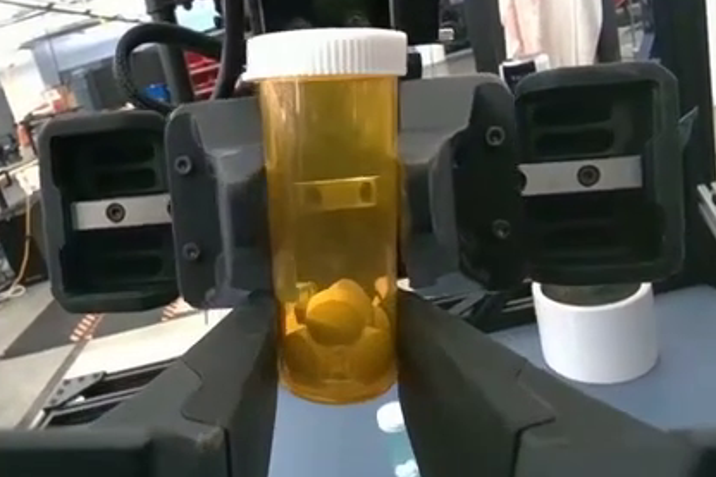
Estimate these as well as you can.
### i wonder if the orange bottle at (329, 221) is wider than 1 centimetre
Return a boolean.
true

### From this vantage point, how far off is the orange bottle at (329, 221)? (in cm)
9.4 centimetres

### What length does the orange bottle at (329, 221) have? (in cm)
6.4 centimetres

